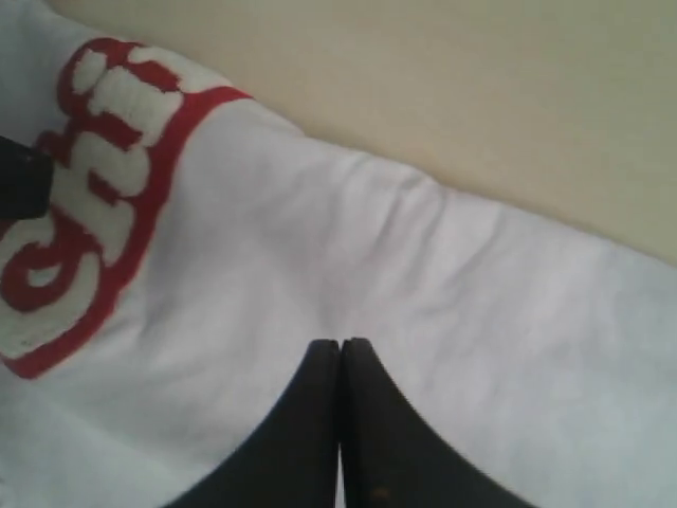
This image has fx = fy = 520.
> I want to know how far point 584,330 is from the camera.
It's 0.170 m away.
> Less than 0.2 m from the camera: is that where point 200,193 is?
No.
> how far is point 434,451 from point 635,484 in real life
Roughly 0.115 m.
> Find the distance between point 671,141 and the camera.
Its depth is about 0.181 m.
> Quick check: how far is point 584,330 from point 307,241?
Around 0.105 m, point to point.
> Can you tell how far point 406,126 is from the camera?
The camera is 0.217 m from point 406,126.
